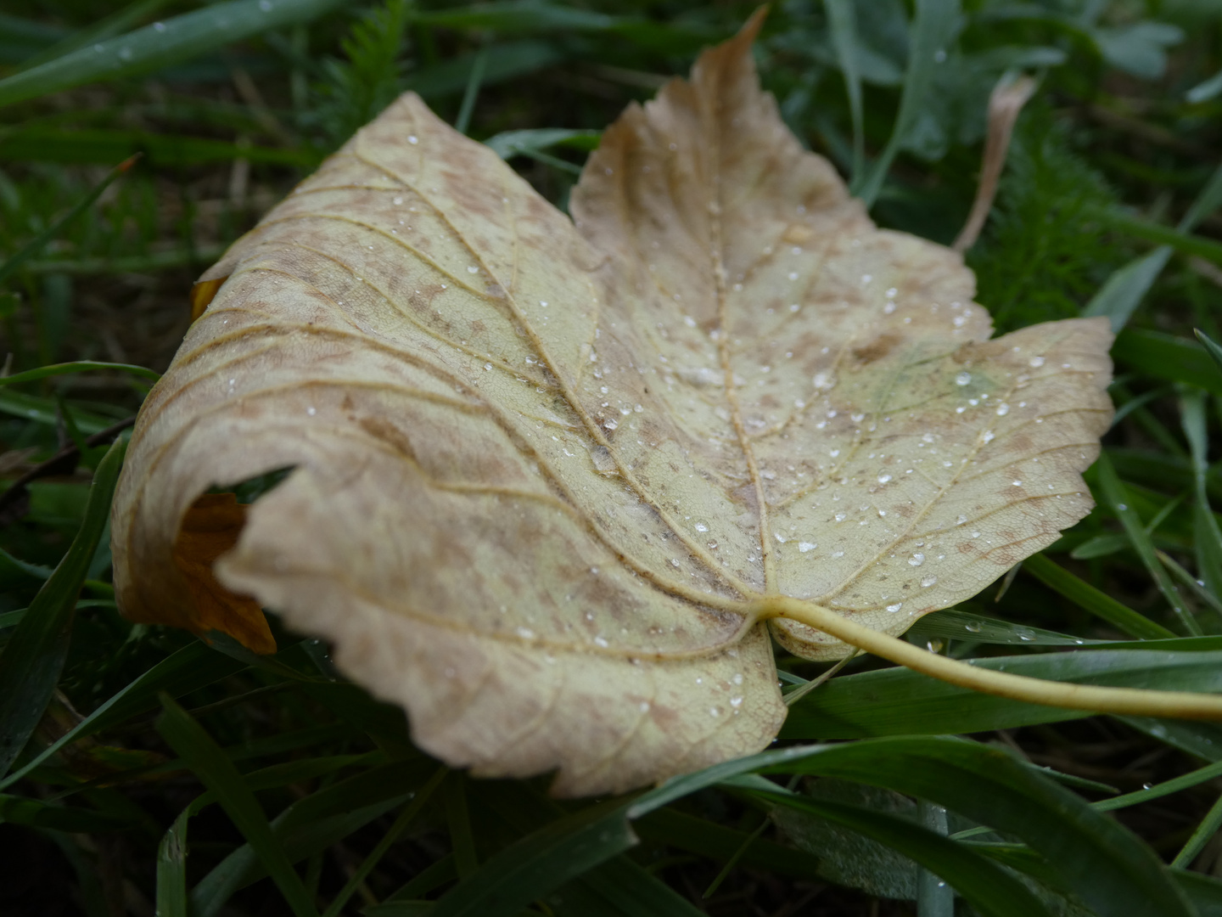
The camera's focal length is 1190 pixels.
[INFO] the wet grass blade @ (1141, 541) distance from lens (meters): 0.148
